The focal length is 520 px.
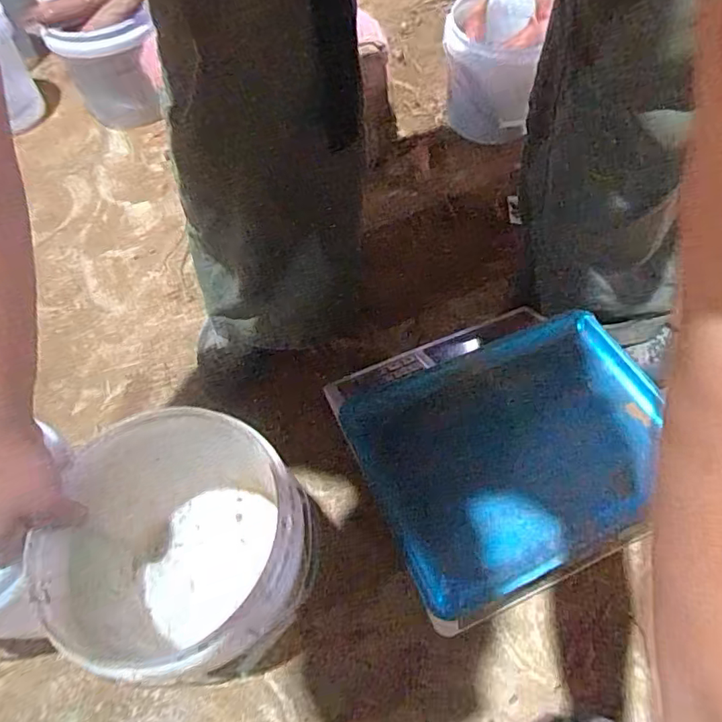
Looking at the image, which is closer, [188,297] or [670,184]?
[670,184]

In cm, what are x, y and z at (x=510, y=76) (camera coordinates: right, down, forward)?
(27.4, -52.1, 95.9)

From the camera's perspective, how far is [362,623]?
581 mm

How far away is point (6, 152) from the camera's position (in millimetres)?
353

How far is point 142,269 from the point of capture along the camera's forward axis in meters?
0.885

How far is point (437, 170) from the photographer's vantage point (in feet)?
3.196

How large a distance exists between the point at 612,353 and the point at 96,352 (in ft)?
2.375

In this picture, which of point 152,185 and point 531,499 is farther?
point 152,185

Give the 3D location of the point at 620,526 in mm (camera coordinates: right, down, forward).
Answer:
(252, 161, 509)

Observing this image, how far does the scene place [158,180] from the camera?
101.5cm

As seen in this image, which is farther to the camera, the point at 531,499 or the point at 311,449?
the point at 311,449

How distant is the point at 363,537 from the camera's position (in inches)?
24.88

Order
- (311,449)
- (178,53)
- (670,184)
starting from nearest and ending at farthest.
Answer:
(178,53) < (670,184) < (311,449)

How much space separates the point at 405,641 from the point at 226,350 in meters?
0.424

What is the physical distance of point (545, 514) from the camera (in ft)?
1.707

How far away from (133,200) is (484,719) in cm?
97.1

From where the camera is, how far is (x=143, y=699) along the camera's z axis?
0.538 metres

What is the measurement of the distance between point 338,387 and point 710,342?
19.82 inches

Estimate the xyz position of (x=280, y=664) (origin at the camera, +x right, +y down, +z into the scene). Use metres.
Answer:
(-0.085, 0.317, 0.547)

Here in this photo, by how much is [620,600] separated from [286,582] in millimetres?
380

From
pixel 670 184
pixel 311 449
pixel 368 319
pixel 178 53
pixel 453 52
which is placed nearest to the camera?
pixel 178 53

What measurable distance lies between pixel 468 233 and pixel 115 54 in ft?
2.480

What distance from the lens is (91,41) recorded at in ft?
3.173
